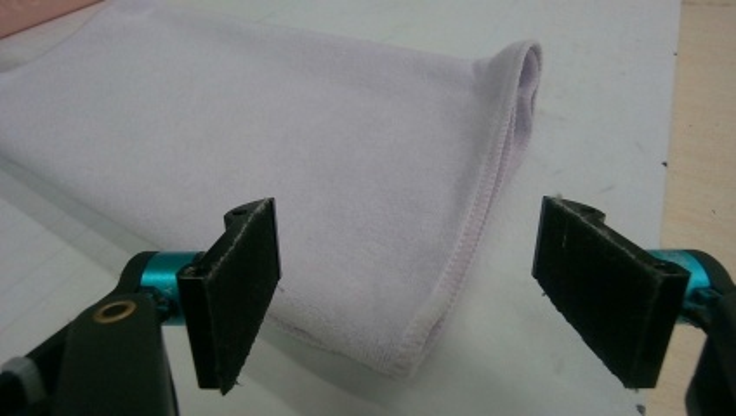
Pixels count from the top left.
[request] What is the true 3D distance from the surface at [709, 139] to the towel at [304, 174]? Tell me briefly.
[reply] About 23.8 centimeters, straight-line.
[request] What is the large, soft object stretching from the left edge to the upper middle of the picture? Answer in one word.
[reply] towel
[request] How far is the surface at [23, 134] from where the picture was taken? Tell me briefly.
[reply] Approximately 23.2 centimeters.
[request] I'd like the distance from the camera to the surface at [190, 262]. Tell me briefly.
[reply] About 7.6 centimeters from the camera.
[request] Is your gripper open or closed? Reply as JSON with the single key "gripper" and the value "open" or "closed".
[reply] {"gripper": "open"}
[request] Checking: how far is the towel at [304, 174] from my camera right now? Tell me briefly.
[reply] 19.1 centimeters or so.
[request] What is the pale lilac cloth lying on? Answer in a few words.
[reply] a white surface
